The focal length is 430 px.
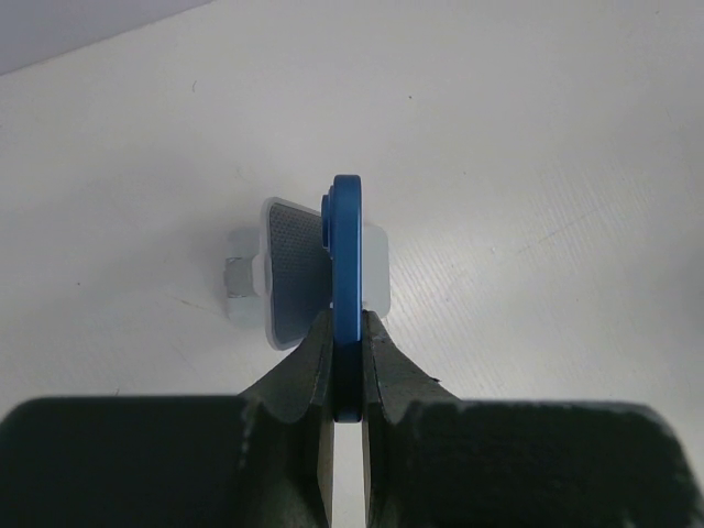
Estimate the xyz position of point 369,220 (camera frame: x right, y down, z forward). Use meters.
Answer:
(0.010, -0.036, 0.311)

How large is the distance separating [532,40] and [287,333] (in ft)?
1.035

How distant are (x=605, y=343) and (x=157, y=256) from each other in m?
0.347

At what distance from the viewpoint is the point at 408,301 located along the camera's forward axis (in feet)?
1.034

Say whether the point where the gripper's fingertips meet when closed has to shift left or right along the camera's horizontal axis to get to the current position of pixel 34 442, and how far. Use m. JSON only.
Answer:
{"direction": "left", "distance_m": 0.022}

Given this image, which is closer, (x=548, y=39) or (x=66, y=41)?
(x=66, y=41)

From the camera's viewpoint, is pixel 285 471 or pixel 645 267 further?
pixel 645 267

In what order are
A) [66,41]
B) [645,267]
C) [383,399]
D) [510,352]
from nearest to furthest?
[383,399], [66,41], [510,352], [645,267]

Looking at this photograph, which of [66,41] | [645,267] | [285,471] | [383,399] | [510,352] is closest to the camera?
[285,471]

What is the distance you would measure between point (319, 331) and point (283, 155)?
0.684ft

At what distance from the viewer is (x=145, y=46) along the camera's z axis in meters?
0.284

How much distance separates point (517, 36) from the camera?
34.0 centimetres

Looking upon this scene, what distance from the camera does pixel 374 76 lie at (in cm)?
31.5

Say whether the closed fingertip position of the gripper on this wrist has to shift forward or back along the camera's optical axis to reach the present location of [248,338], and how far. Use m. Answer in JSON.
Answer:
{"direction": "forward", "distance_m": 0.142}

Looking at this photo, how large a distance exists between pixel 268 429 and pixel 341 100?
0.986 ft

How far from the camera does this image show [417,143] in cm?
32.0

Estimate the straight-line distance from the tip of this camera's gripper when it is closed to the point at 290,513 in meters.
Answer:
0.092

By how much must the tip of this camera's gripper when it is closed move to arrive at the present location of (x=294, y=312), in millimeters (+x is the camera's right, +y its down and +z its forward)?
(-25, 1, 41)

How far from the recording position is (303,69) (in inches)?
11.99

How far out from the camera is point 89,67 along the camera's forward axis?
27.6 centimetres

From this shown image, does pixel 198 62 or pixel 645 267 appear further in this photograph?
pixel 645 267

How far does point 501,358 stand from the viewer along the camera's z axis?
12.95 inches

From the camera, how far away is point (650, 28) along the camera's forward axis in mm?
367

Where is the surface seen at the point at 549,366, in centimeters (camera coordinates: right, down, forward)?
(15.3, 7.5, 33.7)

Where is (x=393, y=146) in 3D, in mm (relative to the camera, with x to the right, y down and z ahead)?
(28, -91, 316)

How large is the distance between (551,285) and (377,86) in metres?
0.203

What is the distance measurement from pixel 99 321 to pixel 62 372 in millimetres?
38
